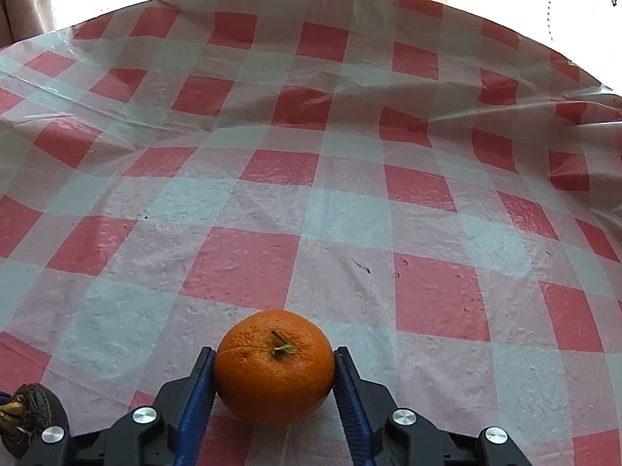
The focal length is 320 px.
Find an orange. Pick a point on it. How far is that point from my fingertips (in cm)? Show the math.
Where the fingertips would meet: pixel (276, 365), depth: about 12.9 cm
Orange: pixel (273, 360), depth: about 9.9 cm
Ahead = object depth - fingertip depth = 9.9 - 12.9 = -3.0 cm
Right of the fingertips: about -0.1 cm
Down from the fingertips: about -1.0 cm
Total distance = sqrt(ahead^2 + right^2 + down^2) = sqrt((-3.0)^2 + (-0.1)^2 + (-1.0)^2) = 3.2 cm
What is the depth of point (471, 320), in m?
0.147
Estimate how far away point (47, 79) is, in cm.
24.5
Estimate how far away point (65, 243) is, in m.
0.196
